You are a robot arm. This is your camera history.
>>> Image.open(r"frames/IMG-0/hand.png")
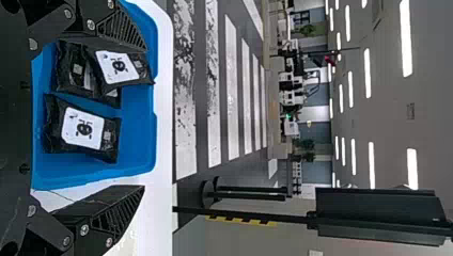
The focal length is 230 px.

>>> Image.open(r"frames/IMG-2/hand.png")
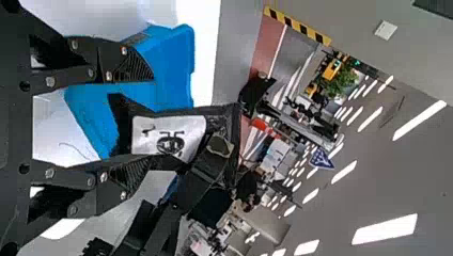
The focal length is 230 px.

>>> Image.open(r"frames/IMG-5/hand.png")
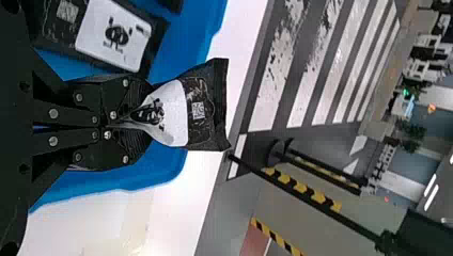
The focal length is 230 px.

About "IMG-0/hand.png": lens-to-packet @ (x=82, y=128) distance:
0.4 meters
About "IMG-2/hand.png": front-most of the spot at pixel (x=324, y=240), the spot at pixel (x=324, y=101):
the spot at pixel (x=324, y=240)
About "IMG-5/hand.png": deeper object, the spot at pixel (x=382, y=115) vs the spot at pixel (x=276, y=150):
the spot at pixel (x=382, y=115)
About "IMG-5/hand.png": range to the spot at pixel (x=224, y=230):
2.3 meters
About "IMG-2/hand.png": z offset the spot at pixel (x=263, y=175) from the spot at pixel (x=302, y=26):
6.5 meters
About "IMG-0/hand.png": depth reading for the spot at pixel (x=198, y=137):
2.5 meters
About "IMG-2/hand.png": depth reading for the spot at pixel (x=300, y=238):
5.4 meters
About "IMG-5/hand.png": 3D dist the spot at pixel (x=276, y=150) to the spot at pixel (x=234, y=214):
0.8 meters
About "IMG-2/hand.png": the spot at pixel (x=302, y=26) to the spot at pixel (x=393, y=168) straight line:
3.0 meters
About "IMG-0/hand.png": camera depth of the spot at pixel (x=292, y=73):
9.2 meters
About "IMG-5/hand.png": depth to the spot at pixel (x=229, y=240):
2.5 meters
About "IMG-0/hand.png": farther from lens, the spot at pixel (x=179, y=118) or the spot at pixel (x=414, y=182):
the spot at pixel (x=414, y=182)
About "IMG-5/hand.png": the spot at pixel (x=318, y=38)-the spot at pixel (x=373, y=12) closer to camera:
the spot at pixel (x=318, y=38)
